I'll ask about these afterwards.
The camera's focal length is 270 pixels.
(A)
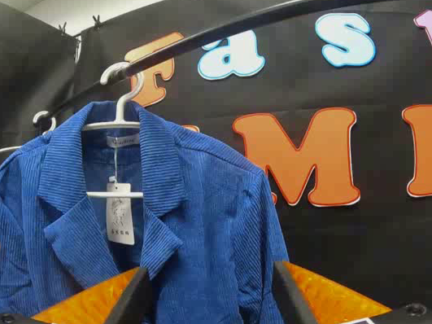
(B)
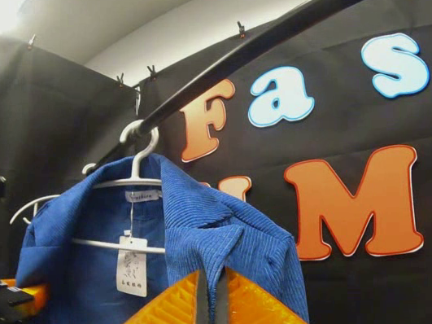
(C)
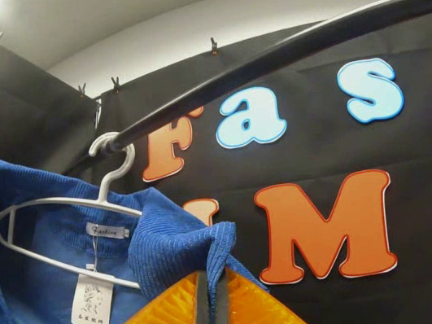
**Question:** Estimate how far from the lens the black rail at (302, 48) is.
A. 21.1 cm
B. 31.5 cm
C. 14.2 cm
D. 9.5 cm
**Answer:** C.

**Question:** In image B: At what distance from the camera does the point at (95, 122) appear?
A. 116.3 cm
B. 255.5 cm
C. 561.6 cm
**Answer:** A.

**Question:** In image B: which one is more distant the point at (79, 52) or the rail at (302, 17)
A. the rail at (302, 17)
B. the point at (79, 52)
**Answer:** B.

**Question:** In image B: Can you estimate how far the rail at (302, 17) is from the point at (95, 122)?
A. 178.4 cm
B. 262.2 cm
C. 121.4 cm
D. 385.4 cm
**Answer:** C.

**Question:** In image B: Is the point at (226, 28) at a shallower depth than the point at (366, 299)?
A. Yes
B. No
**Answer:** B.

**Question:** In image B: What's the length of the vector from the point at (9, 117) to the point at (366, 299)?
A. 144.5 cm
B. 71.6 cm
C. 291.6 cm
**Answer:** A.

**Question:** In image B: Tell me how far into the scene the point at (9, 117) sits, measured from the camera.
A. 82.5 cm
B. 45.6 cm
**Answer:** A.

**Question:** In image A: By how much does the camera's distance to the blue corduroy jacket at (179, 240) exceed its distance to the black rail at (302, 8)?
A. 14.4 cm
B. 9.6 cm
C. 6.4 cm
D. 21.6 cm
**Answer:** B.

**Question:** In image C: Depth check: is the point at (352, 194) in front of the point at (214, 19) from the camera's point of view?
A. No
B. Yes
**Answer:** B.

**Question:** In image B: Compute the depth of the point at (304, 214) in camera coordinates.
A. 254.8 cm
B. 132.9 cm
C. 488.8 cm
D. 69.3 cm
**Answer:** D.

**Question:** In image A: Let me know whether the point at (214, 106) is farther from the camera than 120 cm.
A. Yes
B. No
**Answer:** B.

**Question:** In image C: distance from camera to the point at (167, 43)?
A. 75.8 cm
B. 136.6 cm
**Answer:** B.

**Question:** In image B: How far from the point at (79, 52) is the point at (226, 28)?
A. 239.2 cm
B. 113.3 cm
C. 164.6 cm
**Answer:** C.

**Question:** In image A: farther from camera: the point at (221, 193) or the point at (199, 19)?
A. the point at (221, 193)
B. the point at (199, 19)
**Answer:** B.

